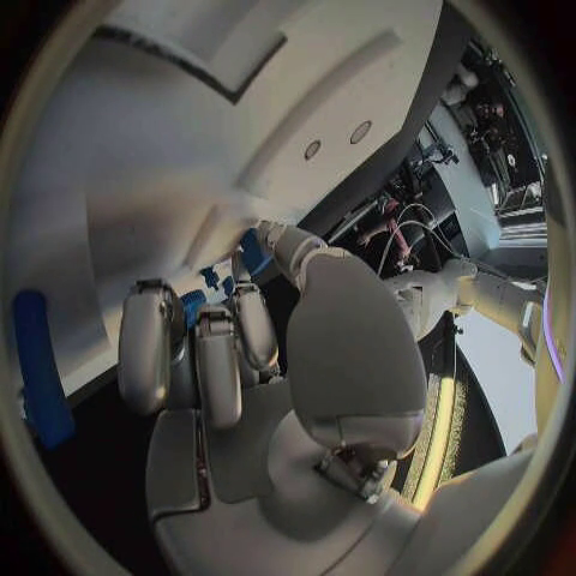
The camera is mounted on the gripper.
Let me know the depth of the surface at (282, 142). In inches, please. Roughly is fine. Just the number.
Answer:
3
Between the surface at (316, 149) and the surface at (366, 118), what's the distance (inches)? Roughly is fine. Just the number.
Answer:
2
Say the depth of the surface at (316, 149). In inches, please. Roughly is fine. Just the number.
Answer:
4
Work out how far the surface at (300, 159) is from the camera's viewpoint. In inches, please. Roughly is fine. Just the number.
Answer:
4
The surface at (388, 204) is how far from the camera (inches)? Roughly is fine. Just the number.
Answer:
42
